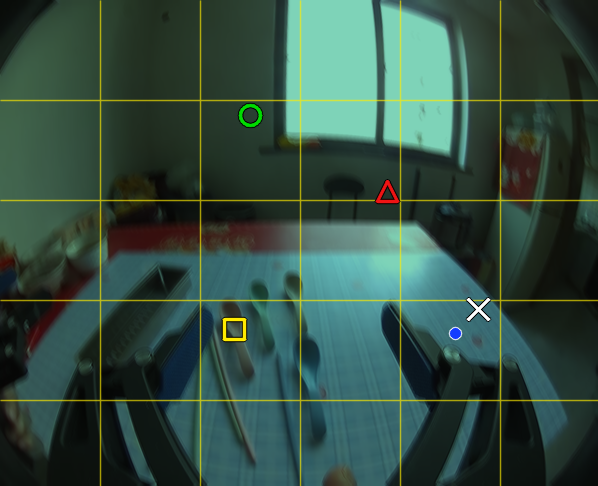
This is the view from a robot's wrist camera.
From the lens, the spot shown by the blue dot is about 31.4cm away.
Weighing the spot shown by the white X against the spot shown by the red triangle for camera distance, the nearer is the spot shown by the white X.
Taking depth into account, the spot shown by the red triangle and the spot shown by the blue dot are 128.0cm apart.
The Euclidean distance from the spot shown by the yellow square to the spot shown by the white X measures 47.5cm.
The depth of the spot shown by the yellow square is 33.1cm.
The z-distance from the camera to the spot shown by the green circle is 120.4cm.
